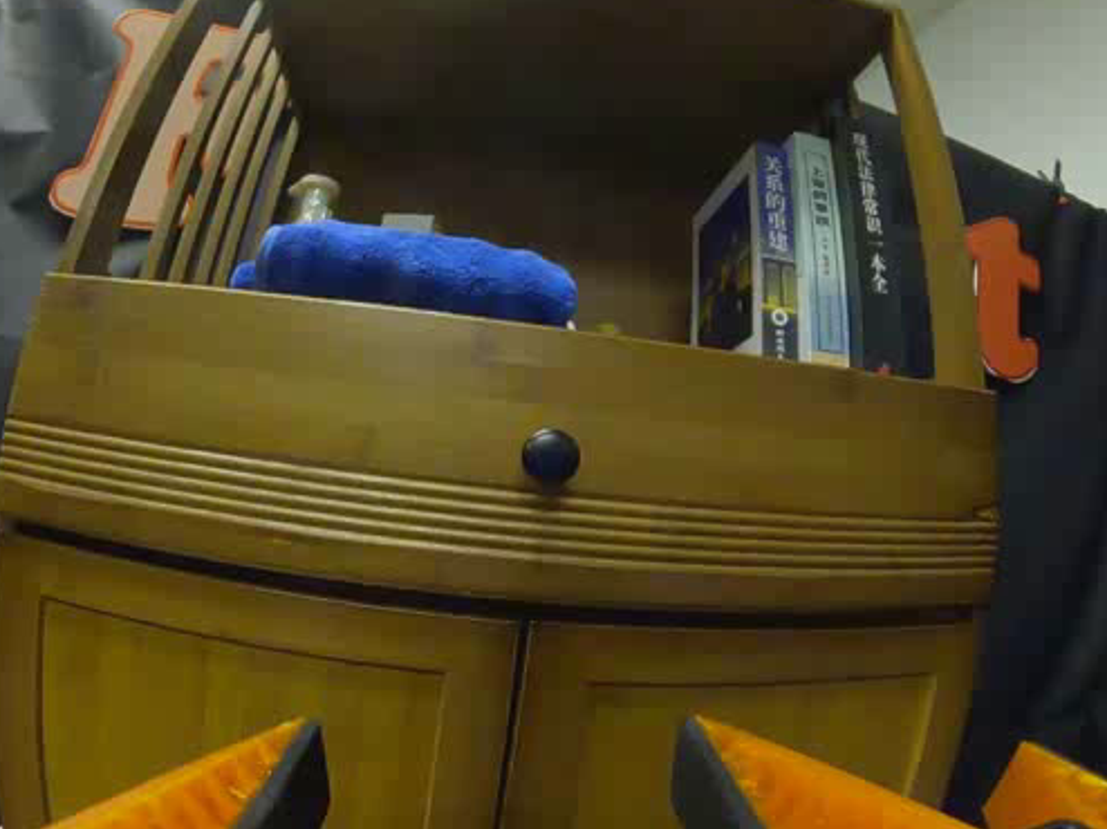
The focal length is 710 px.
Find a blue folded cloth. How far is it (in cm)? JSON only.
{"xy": [413, 267], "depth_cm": 36.4}
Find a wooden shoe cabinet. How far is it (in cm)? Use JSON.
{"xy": [507, 473], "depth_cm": 30.5}
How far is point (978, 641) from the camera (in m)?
0.308
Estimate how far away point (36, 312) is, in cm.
30.2
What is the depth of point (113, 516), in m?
0.284
